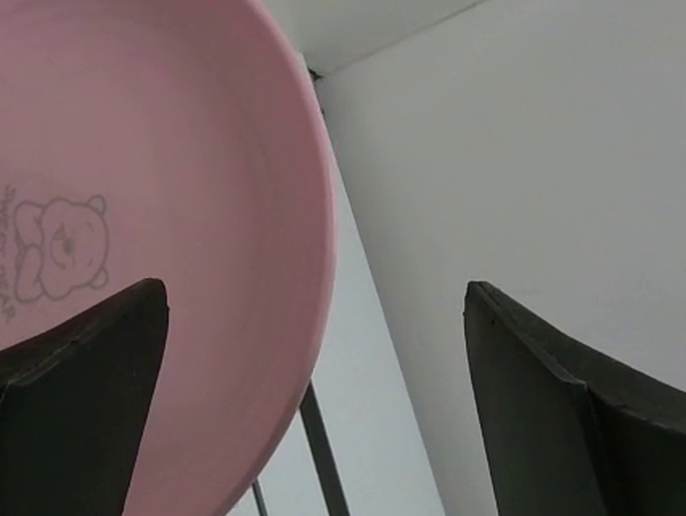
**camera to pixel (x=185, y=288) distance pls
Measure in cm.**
Approximately 19.2cm.

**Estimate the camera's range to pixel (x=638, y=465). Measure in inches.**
The camera is 2.6in from pixel (x=638, y=465).

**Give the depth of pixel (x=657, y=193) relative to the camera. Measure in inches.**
Depth: 27.0in.

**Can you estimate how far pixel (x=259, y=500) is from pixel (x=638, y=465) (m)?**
Approximately 0.383m.

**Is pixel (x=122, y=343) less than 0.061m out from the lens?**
Nope.

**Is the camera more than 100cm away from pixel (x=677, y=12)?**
Nope.

